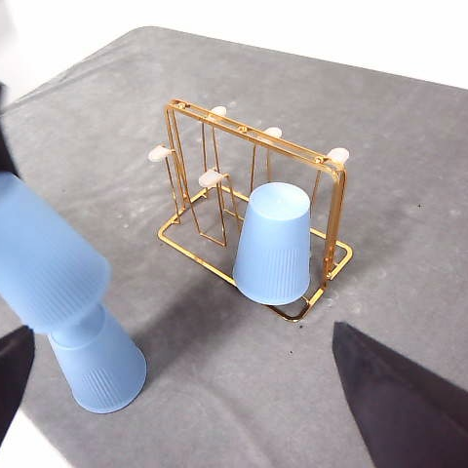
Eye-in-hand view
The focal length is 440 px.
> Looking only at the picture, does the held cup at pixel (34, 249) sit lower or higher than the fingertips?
higher
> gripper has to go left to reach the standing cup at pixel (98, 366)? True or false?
true
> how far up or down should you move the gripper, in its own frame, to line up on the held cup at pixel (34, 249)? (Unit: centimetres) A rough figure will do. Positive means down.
4
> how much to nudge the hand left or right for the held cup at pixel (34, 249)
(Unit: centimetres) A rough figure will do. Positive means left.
10
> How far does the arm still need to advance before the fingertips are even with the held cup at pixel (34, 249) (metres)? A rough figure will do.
0.17
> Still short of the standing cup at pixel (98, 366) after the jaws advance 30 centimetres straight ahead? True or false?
false
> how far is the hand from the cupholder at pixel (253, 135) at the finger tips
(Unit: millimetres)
350
